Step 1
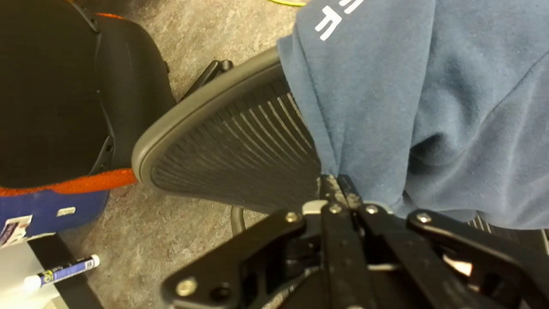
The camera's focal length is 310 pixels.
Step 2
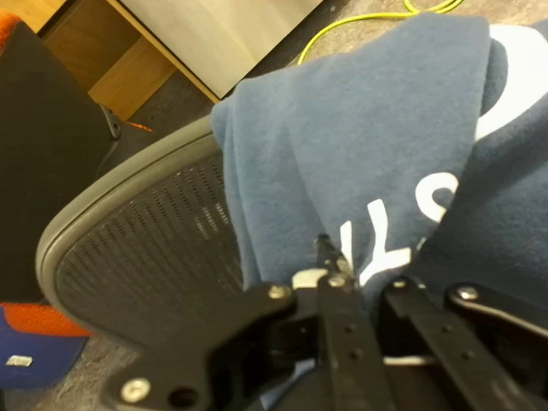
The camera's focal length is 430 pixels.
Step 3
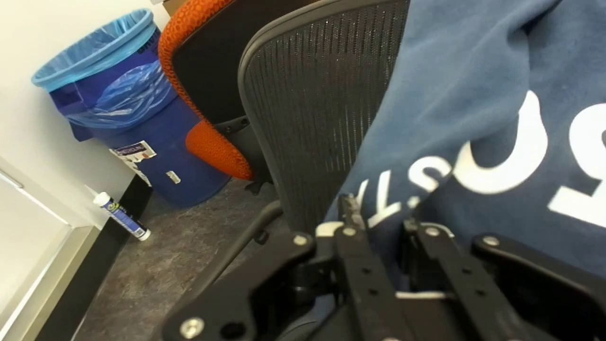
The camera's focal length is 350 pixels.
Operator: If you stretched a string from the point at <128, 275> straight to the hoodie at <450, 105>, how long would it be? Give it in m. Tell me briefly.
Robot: Roughly 1.80 metres.
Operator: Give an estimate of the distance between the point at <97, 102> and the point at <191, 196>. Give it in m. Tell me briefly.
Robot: The distance is about 0.62 metres.
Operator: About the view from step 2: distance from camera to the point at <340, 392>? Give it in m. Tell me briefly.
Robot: Around 0.08 metres.
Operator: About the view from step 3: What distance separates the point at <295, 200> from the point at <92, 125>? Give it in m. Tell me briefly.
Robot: 1.21 metres or so.
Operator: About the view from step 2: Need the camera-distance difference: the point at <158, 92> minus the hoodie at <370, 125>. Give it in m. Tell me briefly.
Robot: The gap is 1.81 metres.
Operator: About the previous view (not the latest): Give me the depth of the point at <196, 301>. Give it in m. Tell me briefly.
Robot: Somewhere near 0.36 metres.
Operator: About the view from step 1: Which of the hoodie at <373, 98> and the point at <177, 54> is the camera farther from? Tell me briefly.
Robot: That's the point at <177, 54>.
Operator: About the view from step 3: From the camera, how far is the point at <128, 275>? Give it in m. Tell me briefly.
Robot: The camera is 1.63 metres from the point at <128, 275>.
